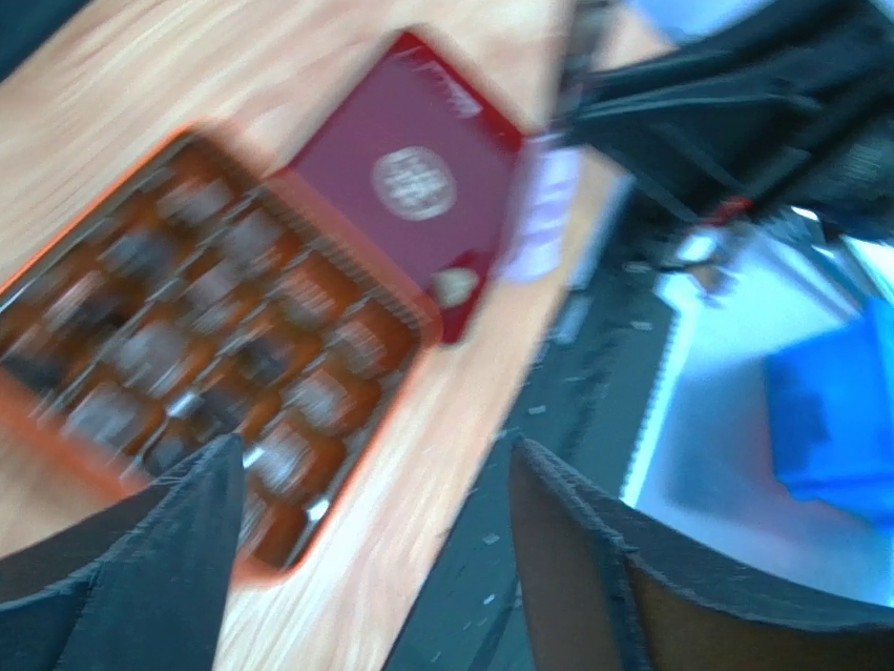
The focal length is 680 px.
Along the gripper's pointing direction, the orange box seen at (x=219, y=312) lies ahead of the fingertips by 7.0 in.
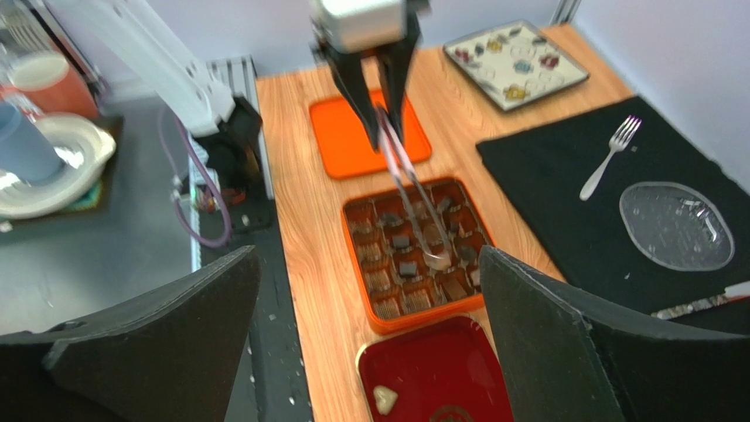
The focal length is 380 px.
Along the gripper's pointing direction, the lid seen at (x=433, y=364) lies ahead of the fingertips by 2.7 in.
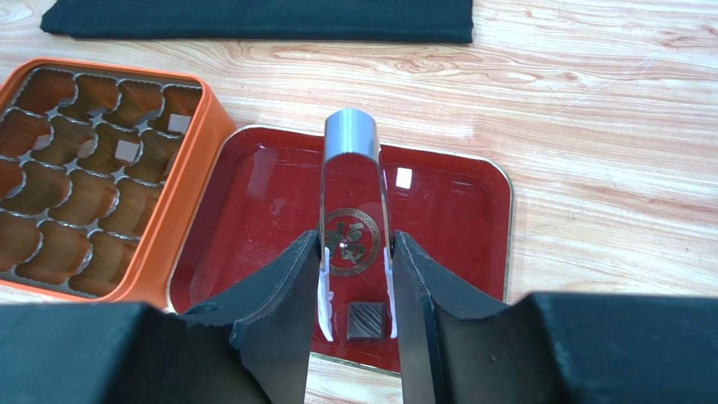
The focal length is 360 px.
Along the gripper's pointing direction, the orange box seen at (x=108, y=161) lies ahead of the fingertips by 5.1 in.
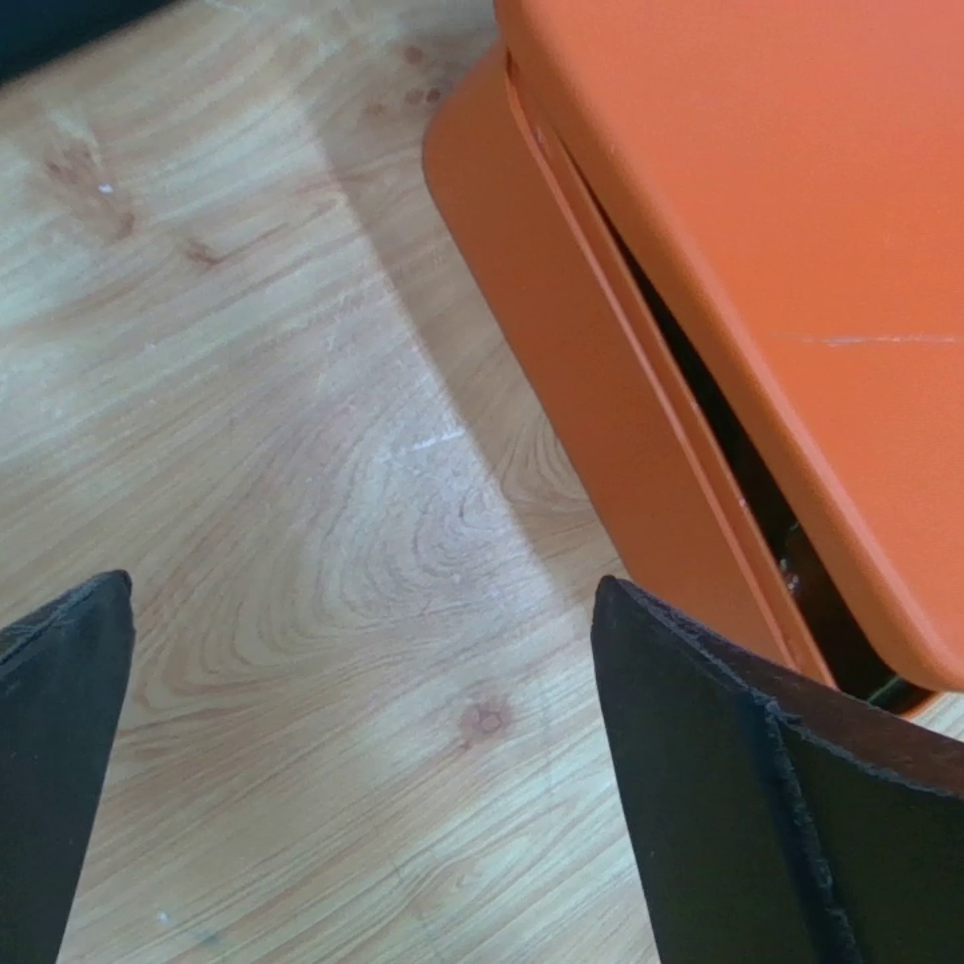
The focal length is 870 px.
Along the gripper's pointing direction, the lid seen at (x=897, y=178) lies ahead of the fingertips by 3.4 in.
